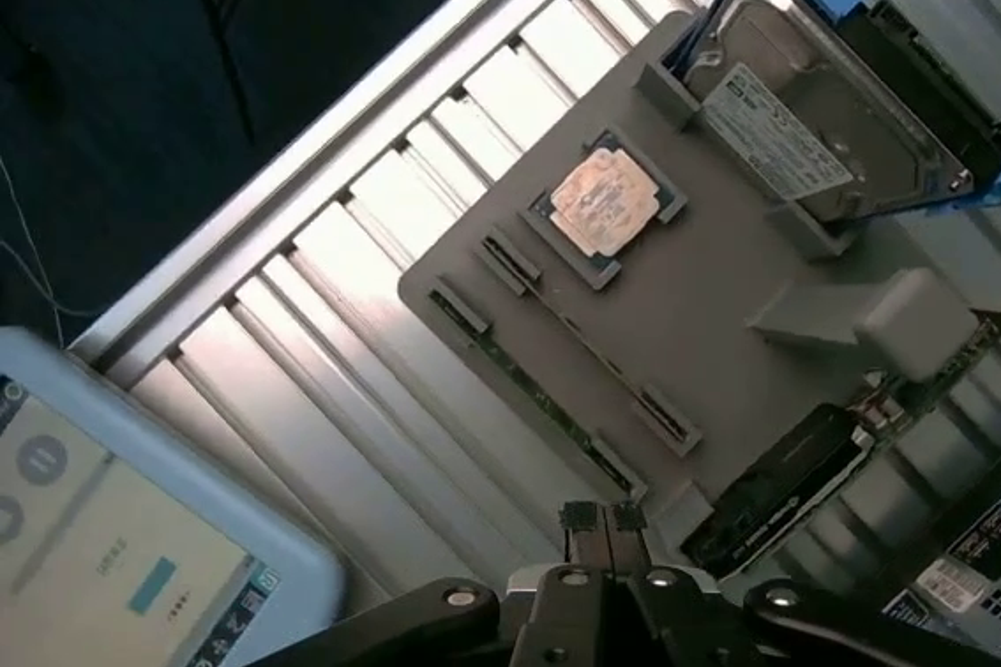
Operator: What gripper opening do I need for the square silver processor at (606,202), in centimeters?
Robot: Around 4.9 cm across.
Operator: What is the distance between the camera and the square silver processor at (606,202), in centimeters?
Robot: Estimated at 34.1 cm.
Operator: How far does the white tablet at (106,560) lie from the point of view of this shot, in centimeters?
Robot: Its depth is about 32.5 cm.
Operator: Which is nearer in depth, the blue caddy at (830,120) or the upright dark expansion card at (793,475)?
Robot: That would be the blue caddy.
